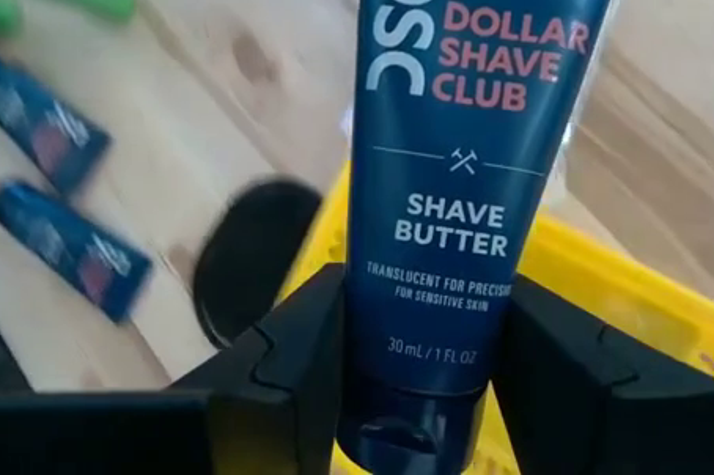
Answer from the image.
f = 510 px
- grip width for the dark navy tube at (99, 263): 34mm.
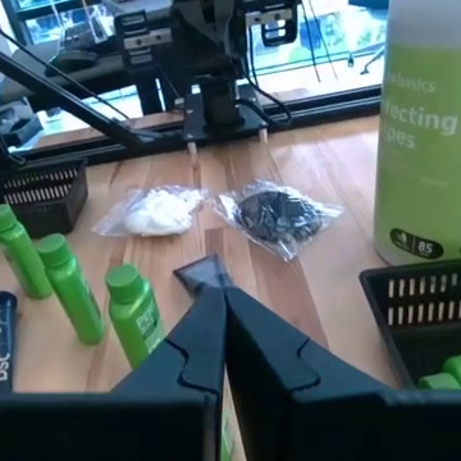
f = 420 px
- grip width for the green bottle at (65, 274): 24mm.
